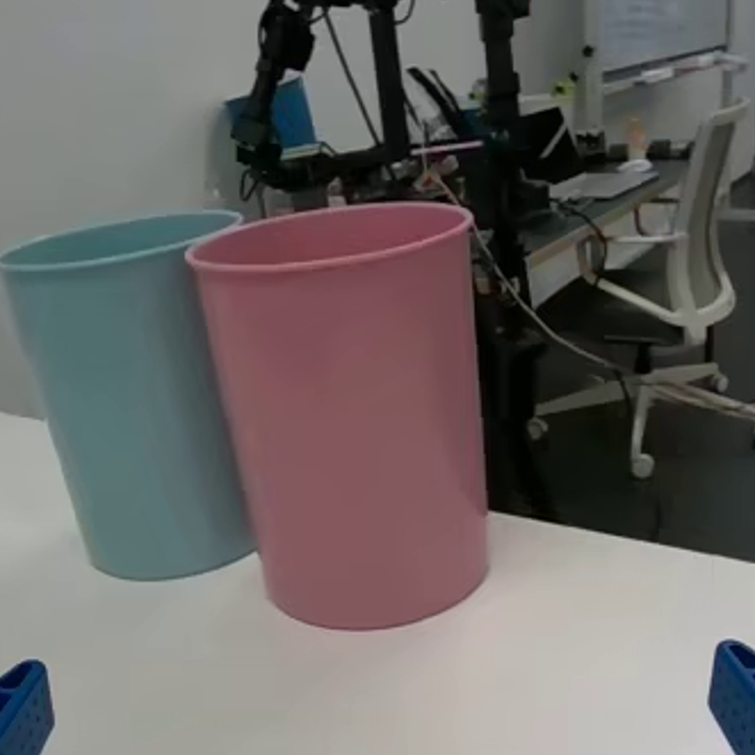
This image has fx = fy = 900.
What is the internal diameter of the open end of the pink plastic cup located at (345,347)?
About 15.8 centimetres
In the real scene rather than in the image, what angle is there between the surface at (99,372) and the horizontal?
About 87°
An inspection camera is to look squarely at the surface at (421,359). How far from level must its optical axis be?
About 3°
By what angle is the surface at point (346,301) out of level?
About 85°
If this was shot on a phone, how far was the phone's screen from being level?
About 71°
